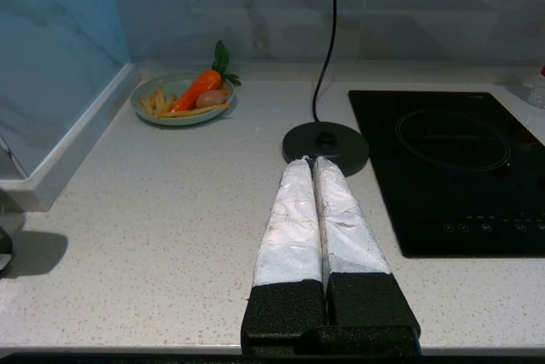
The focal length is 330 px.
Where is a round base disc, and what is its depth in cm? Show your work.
Location: (329, 140)
Opposite edges: (285, 136), (368, 156)
Size in the image = √((368 - 285)² + (156 - 136)²) = 85 px
Actual size ≈ 14.1 cm
Distance from the camera = focal length · actual size / size in the image = 330 · 14.1 / 85 = 54.7 cm
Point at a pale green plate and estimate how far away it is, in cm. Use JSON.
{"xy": [174, 82], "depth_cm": 70.4}
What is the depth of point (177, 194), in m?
0.469
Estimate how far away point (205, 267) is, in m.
0.380
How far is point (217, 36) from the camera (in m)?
0.699
